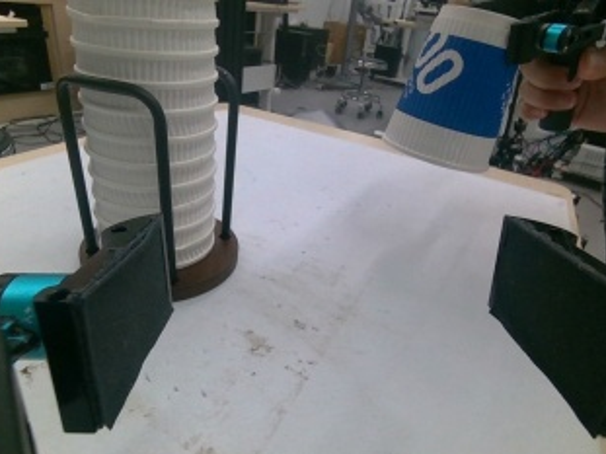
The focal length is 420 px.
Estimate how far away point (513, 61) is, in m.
0.25
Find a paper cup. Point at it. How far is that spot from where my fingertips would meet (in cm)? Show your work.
Where the fingertips would meet: pixel (328, 261), depth: about 11.4 cm
Paper cup: pixel (445, 125), depth: about 26.5 cm
Ahead = object depth - fingertip depth = 26.5 - 11.4 = 15.1 cm
Right of the fingertips: about 8.6 cm
Down from the fingertips: about -7.5 cm
Distance = sqrt(ahead^2 + right^2 + down^2) = sqrt(15.1^2 + 8.6^2 + (-7.5)^2) = 18.9 cm
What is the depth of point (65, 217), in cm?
33.7
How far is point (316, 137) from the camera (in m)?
0.60
